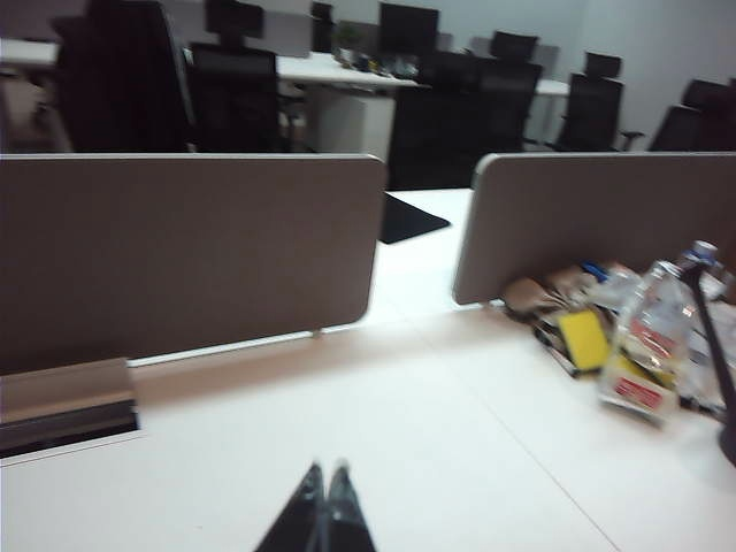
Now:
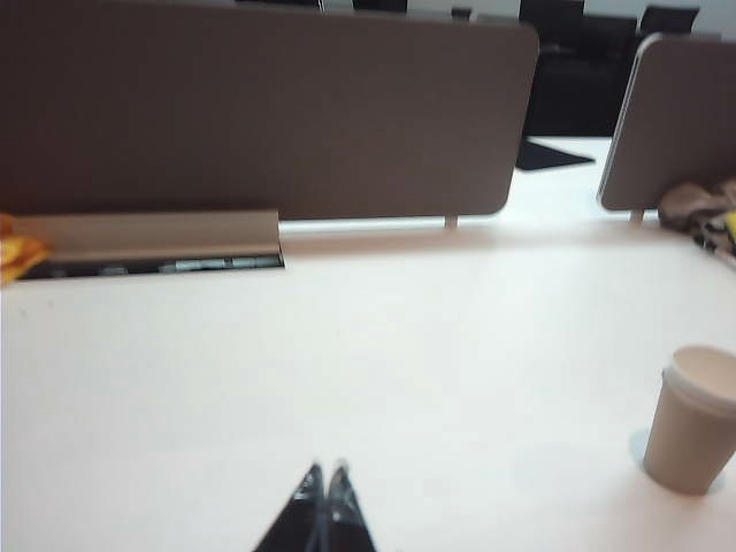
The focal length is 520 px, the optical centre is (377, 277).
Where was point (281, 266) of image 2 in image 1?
[133, 425]
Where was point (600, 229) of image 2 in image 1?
[455, 323]
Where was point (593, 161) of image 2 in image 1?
[452, 225]
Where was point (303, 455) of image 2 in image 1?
out of view
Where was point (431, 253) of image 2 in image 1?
[297, 380]
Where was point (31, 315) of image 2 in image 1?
out of view
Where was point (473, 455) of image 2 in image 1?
out of view
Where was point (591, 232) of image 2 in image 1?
[447, 329]
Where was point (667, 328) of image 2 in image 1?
[509, 457]
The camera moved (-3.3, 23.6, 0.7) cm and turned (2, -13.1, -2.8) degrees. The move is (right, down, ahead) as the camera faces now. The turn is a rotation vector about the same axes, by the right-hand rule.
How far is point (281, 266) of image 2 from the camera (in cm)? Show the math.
Same point in image 1: (133, 425)
Lens distortion: small
Corrected for the turn = (133, 425) rotated by (-2, 13.1, 2.8) degrees = (258, 424)
Parallax in y = 424 - 266 = 158 px
Pixels from centre = 424 - 277 = 147 px
Depth = (focal length * move down - pixels from centre * move ahead) / parallax = (520 * 23.6 - 147 * 0.7) / 158 = (12272 - 102.9) / 158 = 12169.1 / 158 = 77.0 cm
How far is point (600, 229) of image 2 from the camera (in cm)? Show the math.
Same point in image 1: (455, 323)
Lens distortion: small
Corrected for the turn = (455, 323) rotated by (-2, 13.1, 2.8) degrees = (581, 352)
Parallax in y = 352 - 229 = 123 px
Pixels from centre = 352 - 277 = 75 px
Depth = (focal length * move down - pixels from centre * move ahead) / parallax = (520 * 23.6 - 75 * 0.7) / 123 = (12272 - 52.5) / 123 = 12219.5 / 123 = 99.3 cm
